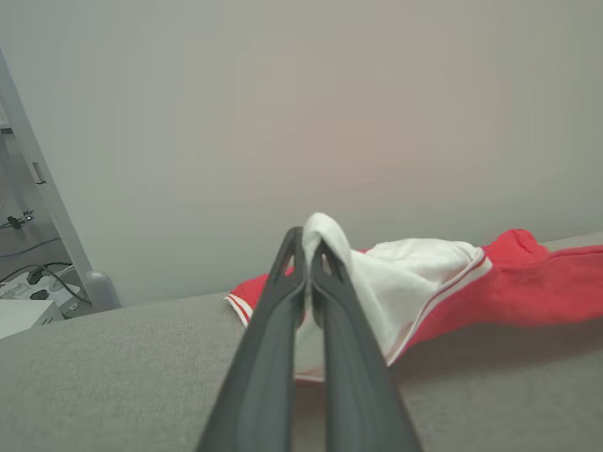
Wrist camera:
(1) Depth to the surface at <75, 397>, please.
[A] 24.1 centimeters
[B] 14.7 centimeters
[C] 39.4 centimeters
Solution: A
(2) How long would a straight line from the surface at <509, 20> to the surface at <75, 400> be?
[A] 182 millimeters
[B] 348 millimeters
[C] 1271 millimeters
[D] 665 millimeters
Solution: D
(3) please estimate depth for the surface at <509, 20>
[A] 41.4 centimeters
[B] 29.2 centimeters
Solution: A
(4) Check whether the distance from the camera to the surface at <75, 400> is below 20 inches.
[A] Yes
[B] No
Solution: A
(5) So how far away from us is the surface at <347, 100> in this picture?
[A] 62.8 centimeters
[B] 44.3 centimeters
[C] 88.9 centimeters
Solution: B
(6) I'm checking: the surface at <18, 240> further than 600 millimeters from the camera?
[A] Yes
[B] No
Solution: A
